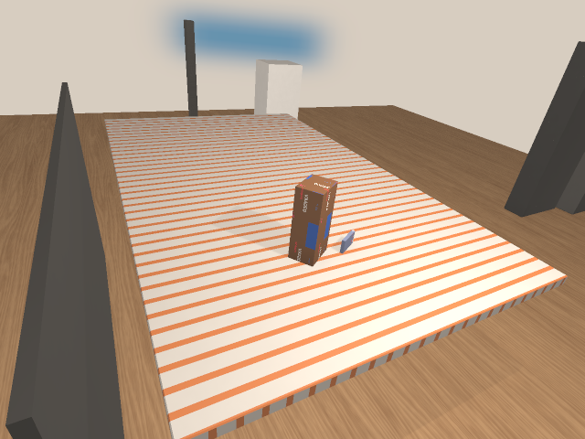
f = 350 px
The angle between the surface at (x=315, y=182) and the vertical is 90°.
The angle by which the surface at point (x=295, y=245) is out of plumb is 0°.
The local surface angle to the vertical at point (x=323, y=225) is 1°.
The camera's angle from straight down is 60°.
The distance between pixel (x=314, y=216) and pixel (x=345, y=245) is 158mm.
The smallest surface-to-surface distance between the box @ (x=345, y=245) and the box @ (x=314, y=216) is 34mm.
